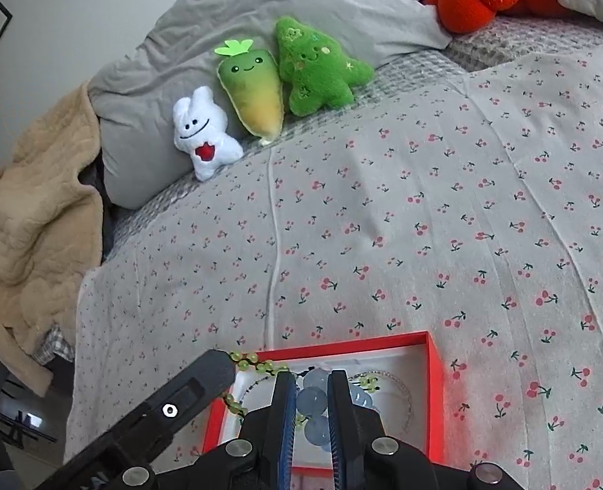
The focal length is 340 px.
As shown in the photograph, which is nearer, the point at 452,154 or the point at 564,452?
the point at 564,452

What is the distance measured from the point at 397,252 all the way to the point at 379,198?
0.078 m

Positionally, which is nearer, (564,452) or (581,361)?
(564,452)

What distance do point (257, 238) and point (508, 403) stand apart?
0.354 m

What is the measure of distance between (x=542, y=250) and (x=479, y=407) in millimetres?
143

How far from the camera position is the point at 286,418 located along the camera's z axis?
90 millimetres

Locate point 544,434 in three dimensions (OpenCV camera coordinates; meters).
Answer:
(0.159, 0.117, 0.151)

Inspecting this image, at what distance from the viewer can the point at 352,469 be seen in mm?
67

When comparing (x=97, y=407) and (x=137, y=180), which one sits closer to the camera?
(x=97, y=407)

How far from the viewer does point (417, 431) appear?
18.0cm

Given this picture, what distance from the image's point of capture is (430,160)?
1.191 feet

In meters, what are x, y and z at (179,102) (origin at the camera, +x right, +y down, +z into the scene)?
(-0.260, -0.314, 0.649)

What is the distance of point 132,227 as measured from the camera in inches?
33.56

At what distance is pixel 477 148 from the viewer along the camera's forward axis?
0.338 metres

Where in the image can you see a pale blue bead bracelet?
(315, 402)

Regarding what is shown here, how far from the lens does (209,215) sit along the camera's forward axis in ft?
1.684

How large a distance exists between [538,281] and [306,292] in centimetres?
22.2

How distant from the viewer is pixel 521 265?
237mm

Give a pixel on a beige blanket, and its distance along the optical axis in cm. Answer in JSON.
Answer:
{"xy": [31, 231], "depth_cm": 76.3}
